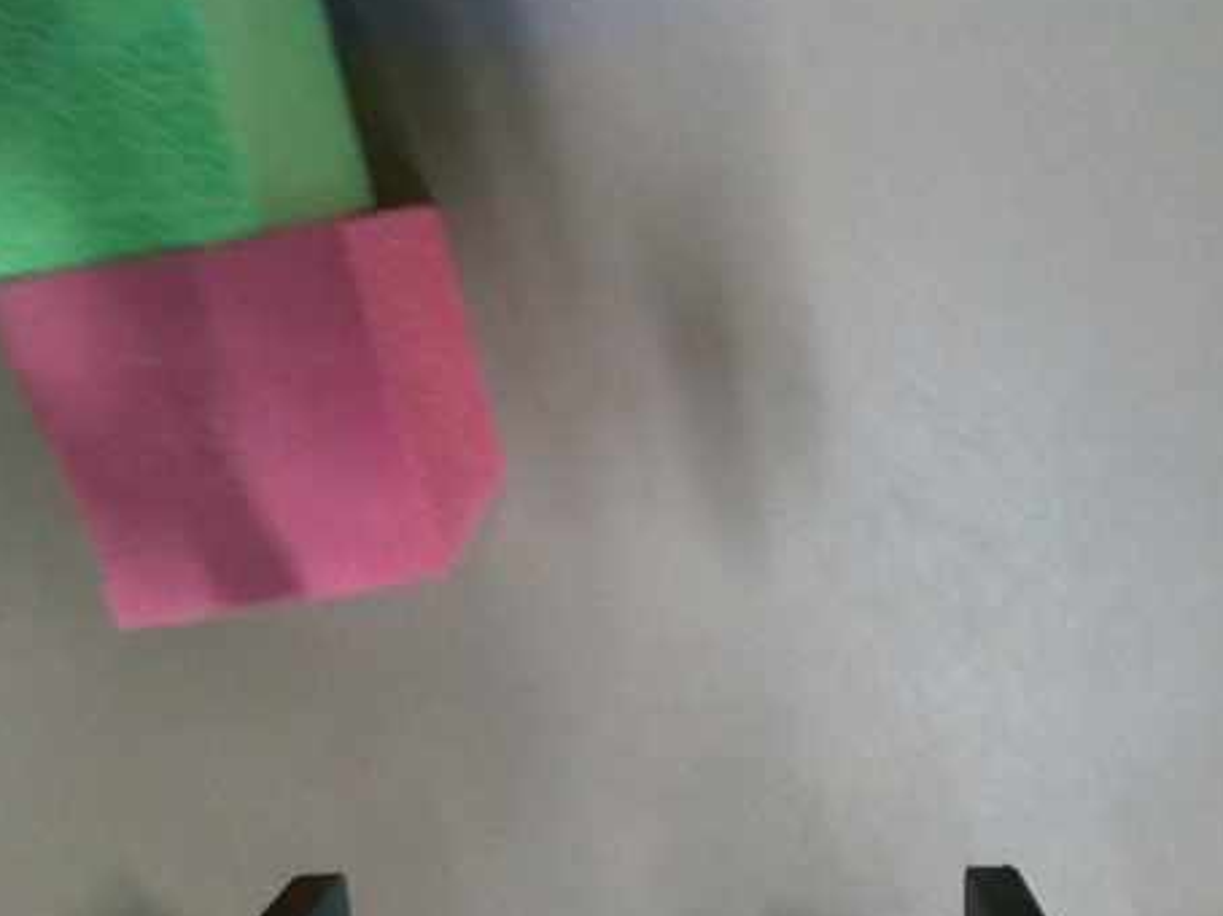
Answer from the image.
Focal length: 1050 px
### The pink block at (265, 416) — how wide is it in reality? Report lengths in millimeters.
76 millimeters

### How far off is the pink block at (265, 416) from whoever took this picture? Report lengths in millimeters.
163 millimeters

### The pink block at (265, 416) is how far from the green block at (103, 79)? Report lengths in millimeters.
52 millimeters

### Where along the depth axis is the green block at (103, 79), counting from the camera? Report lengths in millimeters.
145 millimeters

